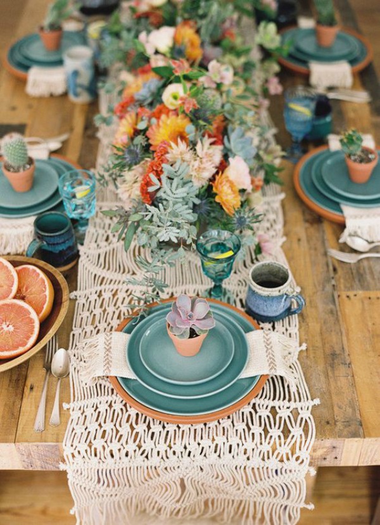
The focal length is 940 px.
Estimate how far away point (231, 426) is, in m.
1.762
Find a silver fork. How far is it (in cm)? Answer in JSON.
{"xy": [47, 368], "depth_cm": 187.1}
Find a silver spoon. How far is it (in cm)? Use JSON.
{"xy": [59, 373], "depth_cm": 184.8}
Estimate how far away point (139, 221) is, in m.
1.963
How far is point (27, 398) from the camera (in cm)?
181.7
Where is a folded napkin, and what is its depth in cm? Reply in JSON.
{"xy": [258, 364], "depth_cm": 180.7}
